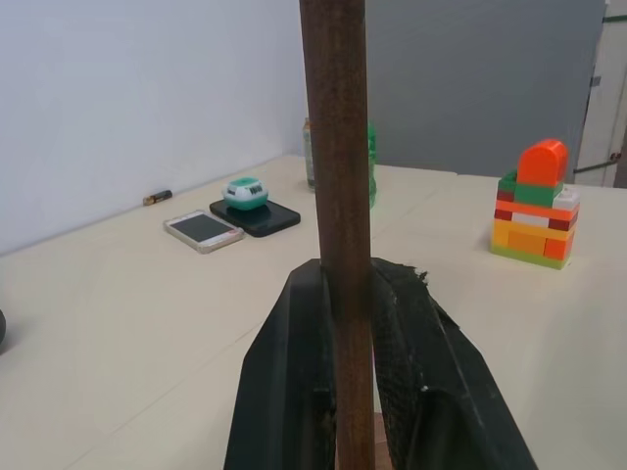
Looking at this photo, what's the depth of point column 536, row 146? about 331 mm
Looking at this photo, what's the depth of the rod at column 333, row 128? about 80 mm
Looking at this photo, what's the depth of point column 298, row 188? about 643 mm
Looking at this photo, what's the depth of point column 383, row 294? about 83 mm
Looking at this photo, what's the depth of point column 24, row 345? about 318 mm
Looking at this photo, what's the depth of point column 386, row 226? about 476 mm
